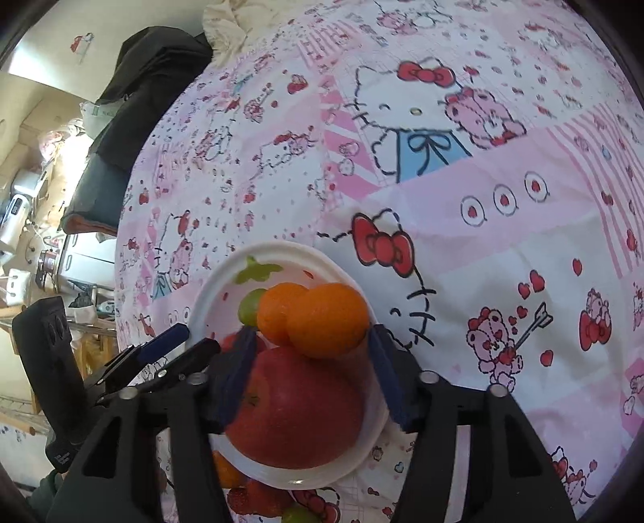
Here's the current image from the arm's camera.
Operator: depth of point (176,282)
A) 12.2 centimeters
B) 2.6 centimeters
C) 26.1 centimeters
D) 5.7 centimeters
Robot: C
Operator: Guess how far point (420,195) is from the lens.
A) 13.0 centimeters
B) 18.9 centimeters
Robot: A
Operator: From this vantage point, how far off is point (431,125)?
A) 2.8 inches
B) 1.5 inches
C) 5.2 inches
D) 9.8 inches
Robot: C
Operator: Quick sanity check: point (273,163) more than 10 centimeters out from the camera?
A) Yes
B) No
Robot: A
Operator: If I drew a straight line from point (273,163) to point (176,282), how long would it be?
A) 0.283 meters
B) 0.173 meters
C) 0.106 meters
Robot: B
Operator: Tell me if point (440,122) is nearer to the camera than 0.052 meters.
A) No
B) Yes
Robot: A
